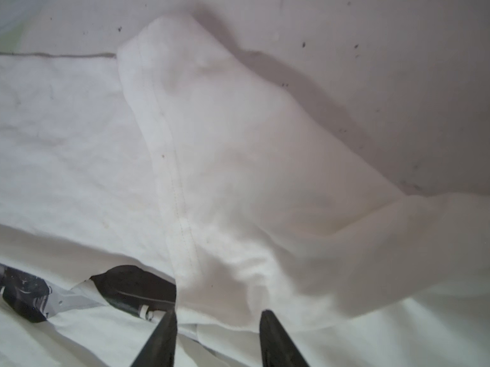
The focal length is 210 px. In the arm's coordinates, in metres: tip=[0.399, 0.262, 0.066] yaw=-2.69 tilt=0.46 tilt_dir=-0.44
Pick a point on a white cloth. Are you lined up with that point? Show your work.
White cloth: at (166, 165)
Spot straight below the gripper: (236, 279)
Error right in the picture: about -0.046 m
Error up in the picture: about 0.067 m
Picture right, in the arm's axes = (cos(yaw), sin(yaw)) = (cos(-2.69), sin(-2.69)) = (-0.900, -0.436)
Picture up, in the arm's axes = (-sin(yaw), cos(yaw)) = (0.436, -0.900)
Move = error right * picture right + error up * picture up = -0.046 * (-0.900, -0.436) + 0.067 * (0.436, -0.900) = (0.071, -0.040) m
New position = tip + move = (0.399, 0.262) + (0.071, -0.040) = (0.470, 0.222) m
Length of the move = sqrt(0.071^2 + (-0.040)^2) = 0.081 m
Lined up (within 0.02 m)? 0.081 >= 0.02, so no
